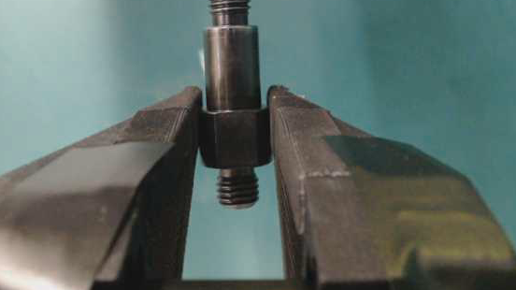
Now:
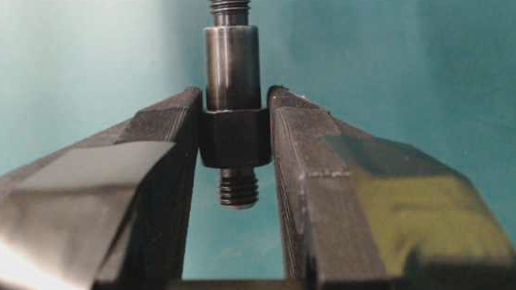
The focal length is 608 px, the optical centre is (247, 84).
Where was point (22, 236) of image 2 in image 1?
on the gripper
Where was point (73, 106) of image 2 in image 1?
[11, 62]
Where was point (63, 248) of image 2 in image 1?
on the gripper
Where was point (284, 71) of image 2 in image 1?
hidden
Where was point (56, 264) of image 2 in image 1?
on the gripper
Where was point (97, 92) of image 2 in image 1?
[38, 47]
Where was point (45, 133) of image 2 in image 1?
out of view
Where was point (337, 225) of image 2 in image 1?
on the gripper
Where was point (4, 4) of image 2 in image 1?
out of view
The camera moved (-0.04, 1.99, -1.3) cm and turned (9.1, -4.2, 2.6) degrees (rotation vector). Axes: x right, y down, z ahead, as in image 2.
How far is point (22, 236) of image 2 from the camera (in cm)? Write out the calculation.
Same point in image 1: it moves with the camera, so can't triangulate
Depth ≈ 6.7 cm
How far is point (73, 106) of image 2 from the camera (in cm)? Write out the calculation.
Same point in image 1: (11, 62)
Lens distortion: small
Corrected for the turn = (11, 62) rotated by (-9.1, 4.2, -2.6) degrees = (61, 168)
Disparity in y = 168 - 106 = 62 px
Pixels from centre = 168 - 84 = 84 px
Depth = (focal length * move down - pixels from centre * move ahead) / disparity = (608 * 1.99 - 84 * (-1.3)) / 62 = (1209.92 - (-109.2)) / 62 = 1319.12 / 62 = 21.3 cm
